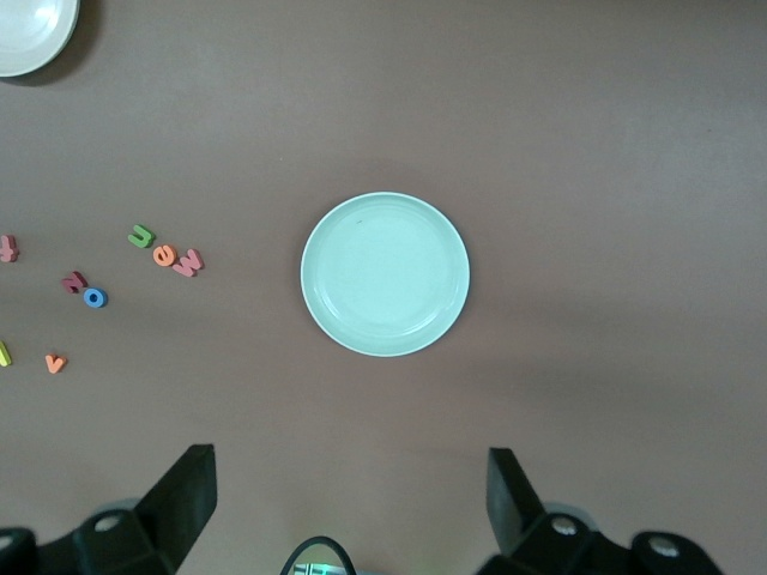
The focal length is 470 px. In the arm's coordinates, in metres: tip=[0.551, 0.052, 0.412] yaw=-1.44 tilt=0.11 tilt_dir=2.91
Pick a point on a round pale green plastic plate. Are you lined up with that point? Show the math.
Round pale green plastic plate: at (385, 264)
Spot straight below the gripper: (387, 265)
Error right in the picture ≈ -0.002 m
Error up in the picture ≈ 0.002 m
Picture right, in the arm's axes = (cos(yaw), sin(yaw)) = (cos(-1.44), sin(-1.44)) = (0.130, -0.991)
Picture up, in the arm's axes = (-sin(yaw), cos(yaw)) = (0.991, 0.130)
Move = error right × picture right + error up × picture up = -0.002 × (0.130, -0.991) + 0.002 × (0.991, 0.130) = (0.002, 0.002) m
Target = tip + move = (0.551, 0.052) + (0.002, 0.002) = (0.553, 0.054) m
Length of the move = √(0.002² + 0.002²) = 0.003 m
Lined up (within 0.02 m)? 0.003 < 0.02, so yes
